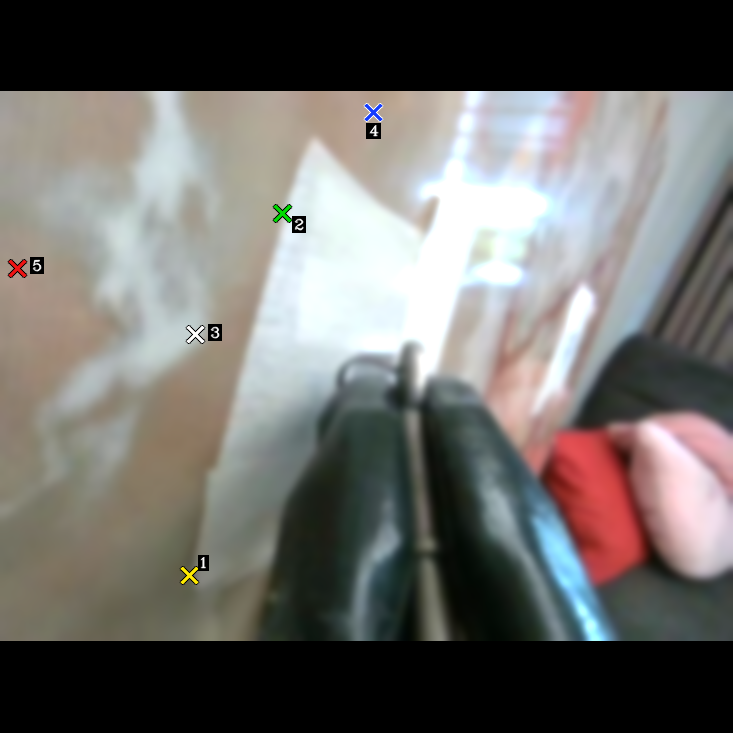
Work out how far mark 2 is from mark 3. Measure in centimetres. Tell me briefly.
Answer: About 2.6 centimeters.
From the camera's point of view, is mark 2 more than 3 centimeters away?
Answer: Yes.
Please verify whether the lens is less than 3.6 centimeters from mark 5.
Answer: No.
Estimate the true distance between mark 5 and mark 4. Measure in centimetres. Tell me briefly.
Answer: About 6.8 centimeters apart.
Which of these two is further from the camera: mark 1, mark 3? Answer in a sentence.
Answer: Mark 1 is the more distant one.
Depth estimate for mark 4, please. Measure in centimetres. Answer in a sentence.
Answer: It's 9.1 centimeters away.
